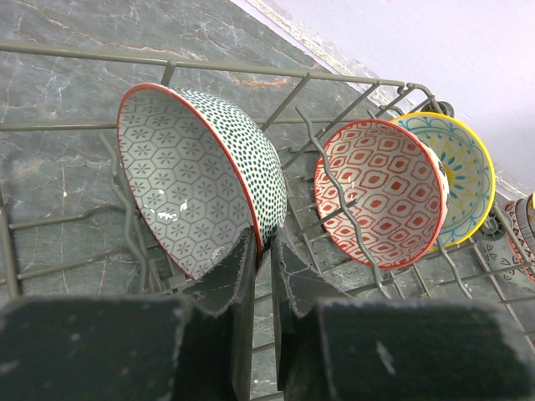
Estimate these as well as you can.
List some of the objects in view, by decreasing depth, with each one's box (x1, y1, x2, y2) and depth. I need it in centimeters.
- metal dish rack: [0, 41, 535, 338], 39.7 cm
- red patterned bowl: [503, 200, 535, 262], 38.5 cm
- red patterned bowl: [314, 119, 449, 268], 28.5 cm
- yellow rimmed bowl: [391, 112, 496, 246], 28.0 cm

